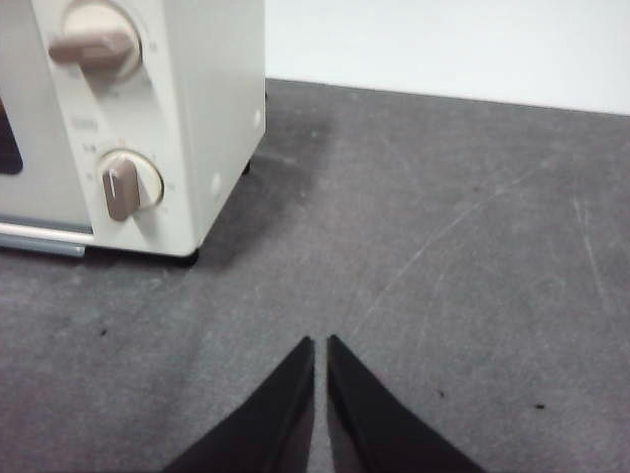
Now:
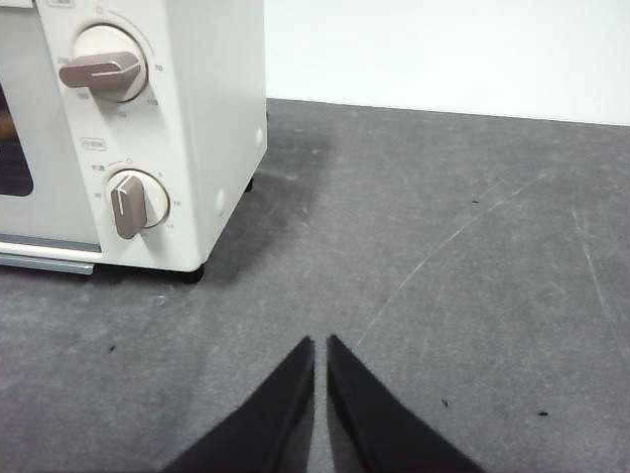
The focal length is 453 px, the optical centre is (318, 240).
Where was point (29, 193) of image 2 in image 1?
[19, 171]
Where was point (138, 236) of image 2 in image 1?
[131, 219]
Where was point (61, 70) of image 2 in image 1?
[51, 46]
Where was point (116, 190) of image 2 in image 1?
[108, 173]
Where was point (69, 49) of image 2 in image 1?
[59, 25]
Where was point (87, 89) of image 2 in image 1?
[78, 67]
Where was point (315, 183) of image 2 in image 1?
[313, 167]
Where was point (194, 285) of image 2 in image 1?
[188, 269]
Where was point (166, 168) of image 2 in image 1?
[160, 151]
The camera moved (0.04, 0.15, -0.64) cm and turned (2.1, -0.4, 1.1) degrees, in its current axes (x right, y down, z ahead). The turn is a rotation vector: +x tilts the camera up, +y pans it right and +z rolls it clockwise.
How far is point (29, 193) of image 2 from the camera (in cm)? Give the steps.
Match in image 1: (19, 171)
Lens distortion: small
Without the rotation = (19, 171) rotated by (-2.1, 0.4, -1.1) degrees = (24, 194)
Parallax in x = 24 − 29 = -5 px, too small to triangulate
Depth ≈ 27.4 cm
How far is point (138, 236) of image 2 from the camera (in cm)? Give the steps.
Match in image 1: (131, 219)
Lens distortion: small
Without the rotation = (131, 219) rotated by (-2.1, 0.4, -1.1) degrees = (135, 239)
Parallax in x = 135 − 138 = -3 px, too small to triangulate
Depth ≈ 27.7 cm
